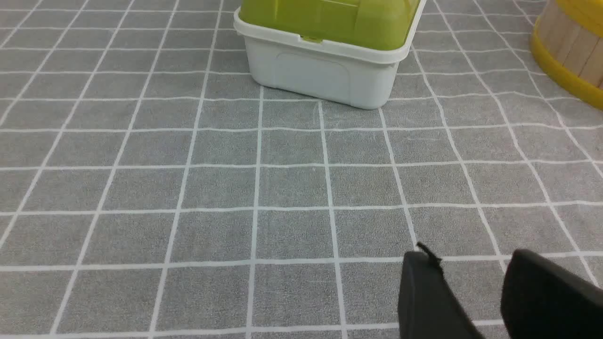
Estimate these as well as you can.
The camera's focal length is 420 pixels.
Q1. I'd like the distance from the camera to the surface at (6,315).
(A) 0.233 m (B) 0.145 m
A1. (A) 0.233 m

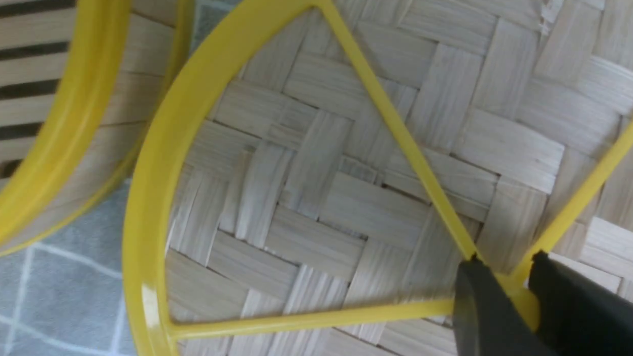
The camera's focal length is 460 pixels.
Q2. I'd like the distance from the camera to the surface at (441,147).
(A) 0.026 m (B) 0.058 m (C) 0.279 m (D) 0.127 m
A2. (D) 0.127 m

